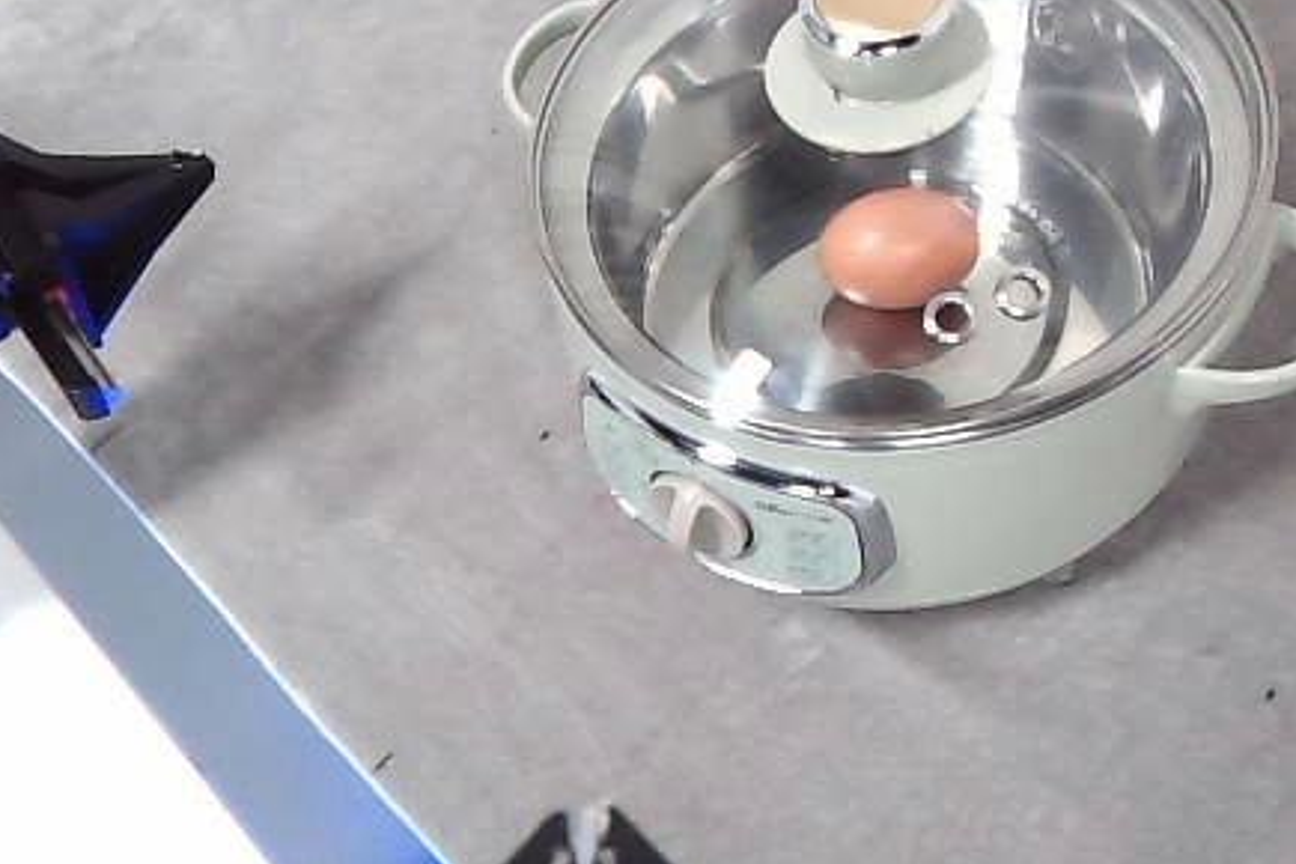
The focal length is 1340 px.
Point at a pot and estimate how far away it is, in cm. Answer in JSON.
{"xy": [1011, 519], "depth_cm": 43.6}
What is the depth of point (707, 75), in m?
0.517
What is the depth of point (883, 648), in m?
0.510
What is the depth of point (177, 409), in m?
0.620
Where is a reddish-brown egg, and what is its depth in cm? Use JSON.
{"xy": [898, 245], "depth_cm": 47.9}
